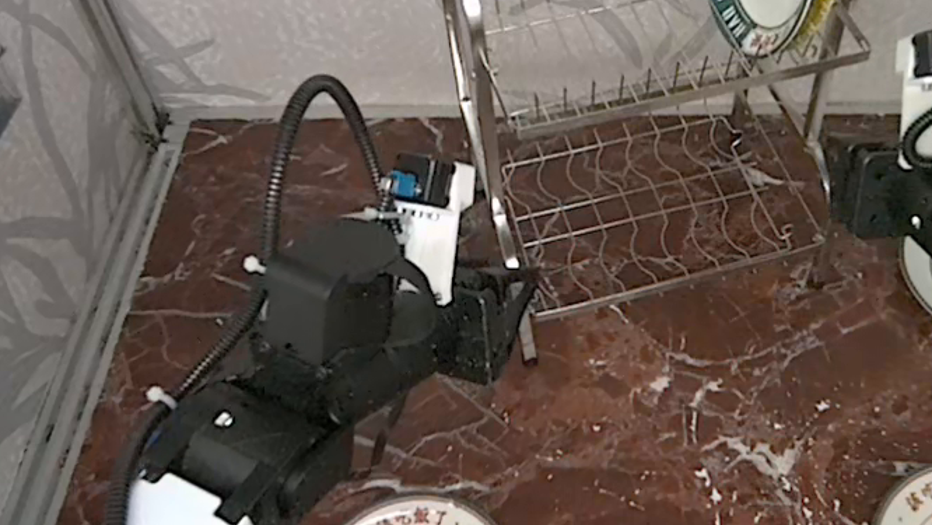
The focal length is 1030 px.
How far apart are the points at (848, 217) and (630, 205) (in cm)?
38.8
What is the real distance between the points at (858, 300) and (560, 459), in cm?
35.7
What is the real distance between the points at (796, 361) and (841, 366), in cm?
4.6
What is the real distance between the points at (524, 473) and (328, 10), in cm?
57.0
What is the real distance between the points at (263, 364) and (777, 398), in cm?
57.4
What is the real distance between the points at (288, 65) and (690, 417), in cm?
63.9
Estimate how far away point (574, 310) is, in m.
0.968
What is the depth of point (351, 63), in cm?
123.1
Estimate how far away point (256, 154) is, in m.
1.211
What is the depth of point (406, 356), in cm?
62.2
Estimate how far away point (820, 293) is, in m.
1.082
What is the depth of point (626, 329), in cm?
104.9
